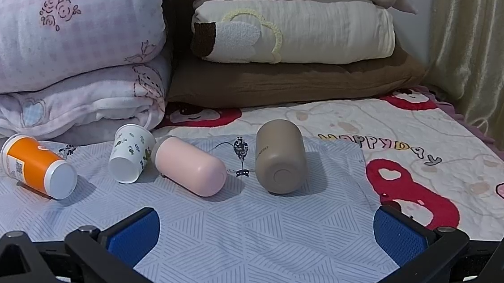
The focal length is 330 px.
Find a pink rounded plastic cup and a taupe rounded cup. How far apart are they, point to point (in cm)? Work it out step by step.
Pink rounded plastic cup: pixel (191, 166), depth ≈ 45.9 cm
Taupe rounded cup: pixel (281, 158), depth ≈ 45.4 cm
Offset across the image ≈ 12.5 cm
Depth offset = 45.9 - 45.4 = 0.5 cm
Distance = sqrt(offset across the image^2 + depth offset^2) = sqrt(12.5^2 + 0.5^2) = 12.5 cm
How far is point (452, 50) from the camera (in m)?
1.150
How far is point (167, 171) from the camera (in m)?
0.481
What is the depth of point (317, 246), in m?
0.394
